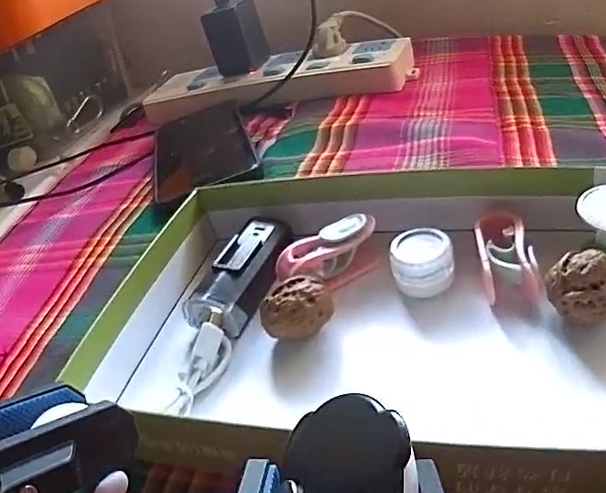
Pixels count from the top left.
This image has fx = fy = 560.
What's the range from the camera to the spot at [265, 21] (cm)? Approximately 61 cm
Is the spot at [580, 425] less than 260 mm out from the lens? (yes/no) Yes
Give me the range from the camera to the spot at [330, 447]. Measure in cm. Approximately 10 cm
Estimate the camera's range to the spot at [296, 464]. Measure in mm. Approximately 107 mm
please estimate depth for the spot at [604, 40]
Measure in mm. Approximately 462 mm
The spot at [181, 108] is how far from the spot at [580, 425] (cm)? Approximately 45 cm
